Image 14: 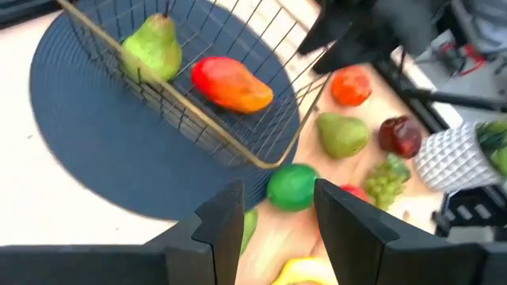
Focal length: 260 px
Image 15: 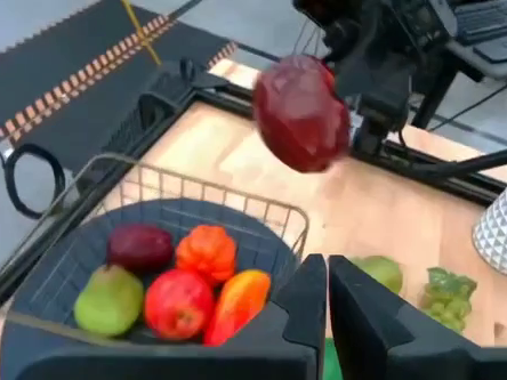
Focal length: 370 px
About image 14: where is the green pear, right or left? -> Right.
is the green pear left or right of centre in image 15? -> Left.
